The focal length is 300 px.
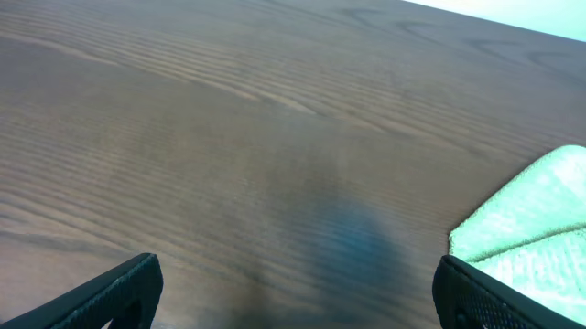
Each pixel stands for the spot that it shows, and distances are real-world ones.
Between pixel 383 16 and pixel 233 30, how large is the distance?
0.241m

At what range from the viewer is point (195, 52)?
0.350 m

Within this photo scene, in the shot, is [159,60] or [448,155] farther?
[159,60]

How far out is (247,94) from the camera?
316 mm

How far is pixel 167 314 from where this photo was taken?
183 millimetres

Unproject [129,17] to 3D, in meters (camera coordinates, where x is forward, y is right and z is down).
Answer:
(0.380, -0.213, -0.191)

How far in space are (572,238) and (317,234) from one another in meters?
0.210

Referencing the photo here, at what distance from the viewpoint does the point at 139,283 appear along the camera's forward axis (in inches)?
3.30

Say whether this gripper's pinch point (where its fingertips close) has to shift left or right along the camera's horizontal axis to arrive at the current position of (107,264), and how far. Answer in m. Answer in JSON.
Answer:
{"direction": "left", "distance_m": 0.124}

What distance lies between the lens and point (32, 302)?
17.8cm

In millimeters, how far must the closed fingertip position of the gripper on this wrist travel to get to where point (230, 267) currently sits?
124

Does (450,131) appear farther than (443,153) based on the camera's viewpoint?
Yes

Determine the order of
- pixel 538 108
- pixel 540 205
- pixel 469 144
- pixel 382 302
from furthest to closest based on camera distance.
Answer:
1. pixel 538 108
2. pixel 469 144
3. pixel 540 205
4. pixel 382 302

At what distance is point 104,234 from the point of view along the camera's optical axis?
0.685 ft

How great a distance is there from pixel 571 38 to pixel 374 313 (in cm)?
61.7

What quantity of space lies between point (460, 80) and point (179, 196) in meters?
0.364

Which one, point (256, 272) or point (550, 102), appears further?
point (550, 102)

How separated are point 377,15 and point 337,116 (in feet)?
0.855

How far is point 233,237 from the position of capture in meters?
0.219

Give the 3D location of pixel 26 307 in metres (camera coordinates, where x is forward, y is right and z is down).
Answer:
(0.177, -0.161, 0.085)

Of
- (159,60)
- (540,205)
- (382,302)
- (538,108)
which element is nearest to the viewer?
(382,302)

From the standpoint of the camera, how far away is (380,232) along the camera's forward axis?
0.235m

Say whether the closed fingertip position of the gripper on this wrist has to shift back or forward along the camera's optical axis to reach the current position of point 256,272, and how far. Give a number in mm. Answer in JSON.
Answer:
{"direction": "forward", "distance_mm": 110}

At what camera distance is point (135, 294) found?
0.269ft

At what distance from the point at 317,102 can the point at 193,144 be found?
0.136 metres

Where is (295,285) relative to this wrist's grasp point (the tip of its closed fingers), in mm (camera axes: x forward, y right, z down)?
(108, 1, 49)

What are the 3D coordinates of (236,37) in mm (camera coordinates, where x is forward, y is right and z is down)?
(382, -75, -165)
